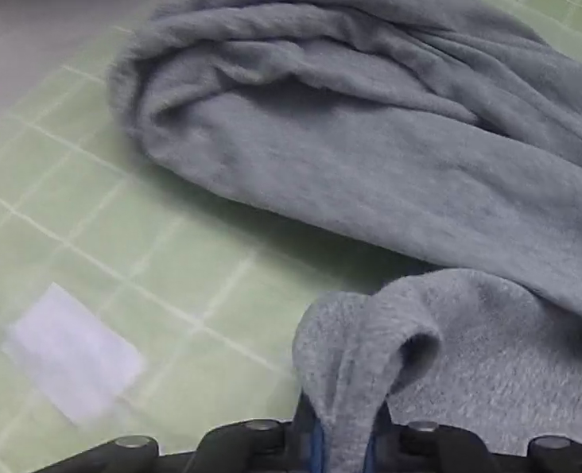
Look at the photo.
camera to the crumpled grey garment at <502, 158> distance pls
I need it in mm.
240
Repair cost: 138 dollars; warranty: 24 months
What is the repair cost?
138 dollars
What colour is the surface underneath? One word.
Green
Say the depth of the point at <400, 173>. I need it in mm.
247
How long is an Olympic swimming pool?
An Olympic swimming pool is 50 metres long.
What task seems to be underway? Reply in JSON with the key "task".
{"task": "handling or folding fabric"}
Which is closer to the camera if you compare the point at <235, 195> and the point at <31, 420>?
point at <31, 420>
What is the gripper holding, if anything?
The gripper is holding a bunched-up part of some grey fabric.
